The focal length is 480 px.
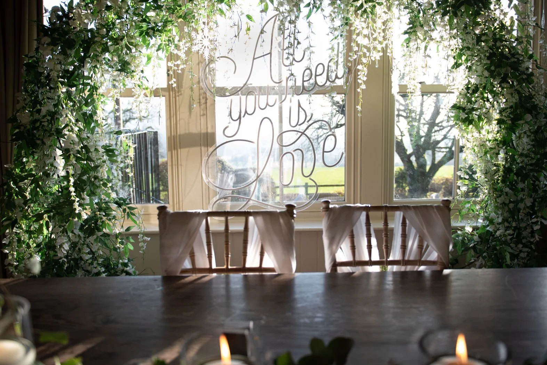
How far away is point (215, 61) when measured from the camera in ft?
9.38

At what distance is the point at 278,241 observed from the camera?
5.85ft

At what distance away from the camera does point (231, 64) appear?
291 centimetres

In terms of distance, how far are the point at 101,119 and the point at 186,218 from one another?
0.81m

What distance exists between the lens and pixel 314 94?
2.99 m

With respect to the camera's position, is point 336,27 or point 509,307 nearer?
point 509,307

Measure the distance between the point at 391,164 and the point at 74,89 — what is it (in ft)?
6.27

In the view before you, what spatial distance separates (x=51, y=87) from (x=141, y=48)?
1.50 feet

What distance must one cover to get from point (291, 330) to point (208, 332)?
0.38 metres

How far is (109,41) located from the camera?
2.12 m

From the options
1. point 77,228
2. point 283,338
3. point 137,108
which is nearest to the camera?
point 283,338

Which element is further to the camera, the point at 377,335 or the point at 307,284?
the point at 307,284

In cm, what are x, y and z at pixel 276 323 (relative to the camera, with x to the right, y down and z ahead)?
(1, 33, 114)

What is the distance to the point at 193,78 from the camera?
2844mm

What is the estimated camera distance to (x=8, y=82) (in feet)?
8.70

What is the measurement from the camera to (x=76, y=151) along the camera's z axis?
2.08 metres

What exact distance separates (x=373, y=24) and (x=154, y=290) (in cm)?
178

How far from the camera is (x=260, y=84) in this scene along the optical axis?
295cm

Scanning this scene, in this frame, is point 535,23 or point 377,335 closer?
point 377,335

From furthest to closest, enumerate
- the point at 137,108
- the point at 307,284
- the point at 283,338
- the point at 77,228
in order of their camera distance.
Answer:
the point at 137,108 → the point at 77,228 → the point at 307,284 → the point at 283,338

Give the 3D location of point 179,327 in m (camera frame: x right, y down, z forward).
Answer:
(-0.22, 0.34, 1.13)

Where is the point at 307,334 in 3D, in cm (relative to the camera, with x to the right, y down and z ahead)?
(7, 34, 107)

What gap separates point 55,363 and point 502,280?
1185 mm
